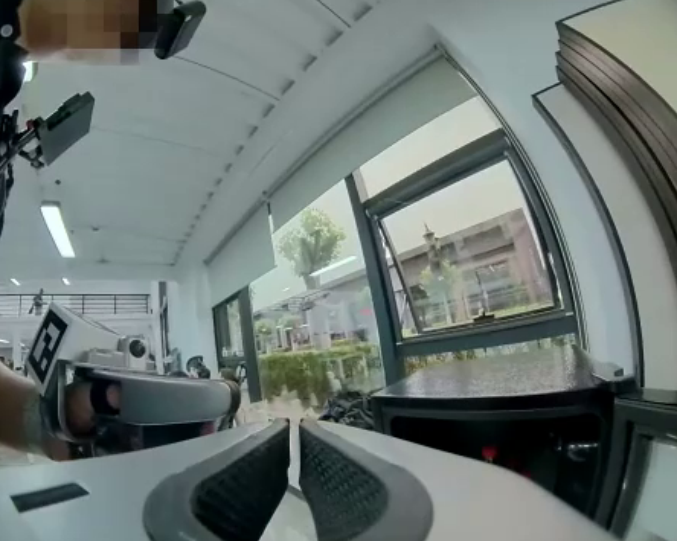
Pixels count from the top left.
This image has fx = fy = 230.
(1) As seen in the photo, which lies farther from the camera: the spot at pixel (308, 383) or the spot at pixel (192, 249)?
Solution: spot at pixel (192, 249)
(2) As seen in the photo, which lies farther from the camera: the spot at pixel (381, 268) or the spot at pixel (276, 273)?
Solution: spot at pixel (276, 273)
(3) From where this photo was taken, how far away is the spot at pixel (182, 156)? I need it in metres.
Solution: 1.67
